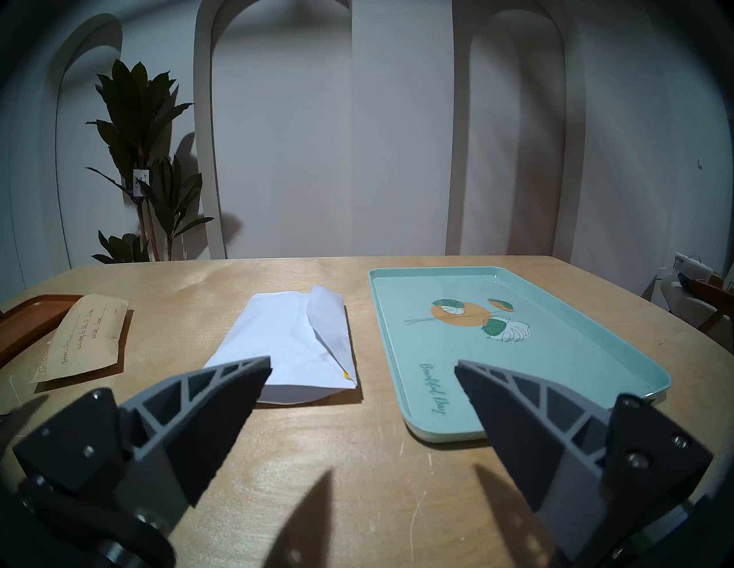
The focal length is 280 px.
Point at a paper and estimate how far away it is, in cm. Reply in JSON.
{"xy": [299, 328], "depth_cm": 24.8}
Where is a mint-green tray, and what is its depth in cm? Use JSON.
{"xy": [498, 320], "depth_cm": 31.8}
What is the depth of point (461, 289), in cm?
41.7
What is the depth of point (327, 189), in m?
1.57
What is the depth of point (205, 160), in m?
1.39
